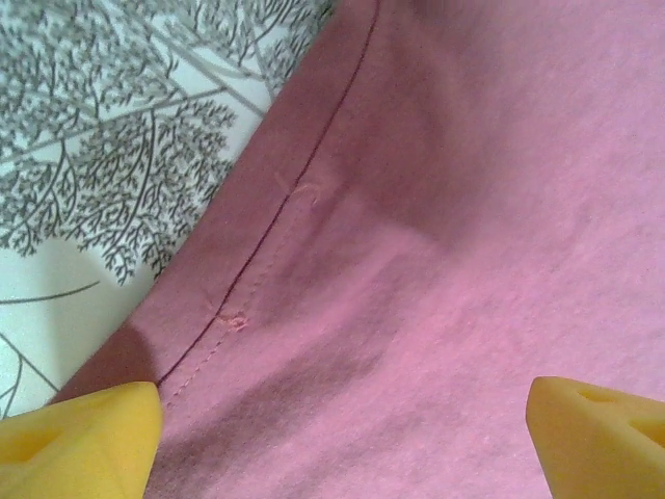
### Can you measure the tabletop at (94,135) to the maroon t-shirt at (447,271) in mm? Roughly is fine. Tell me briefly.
approx 105 mm

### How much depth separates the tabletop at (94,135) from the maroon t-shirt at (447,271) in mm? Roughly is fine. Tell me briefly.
Estimated 44 mm.

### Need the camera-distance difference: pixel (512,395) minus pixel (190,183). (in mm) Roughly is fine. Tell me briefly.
It's 57 mm deeper.

